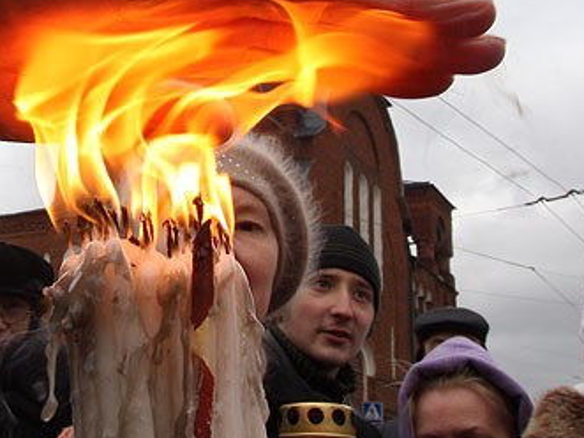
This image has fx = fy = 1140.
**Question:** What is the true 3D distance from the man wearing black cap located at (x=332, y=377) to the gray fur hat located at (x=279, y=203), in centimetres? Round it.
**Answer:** 36 cm.

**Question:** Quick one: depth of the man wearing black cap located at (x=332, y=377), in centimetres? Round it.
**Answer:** 170 cm.

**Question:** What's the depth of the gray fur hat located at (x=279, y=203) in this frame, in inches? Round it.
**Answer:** 57 in.

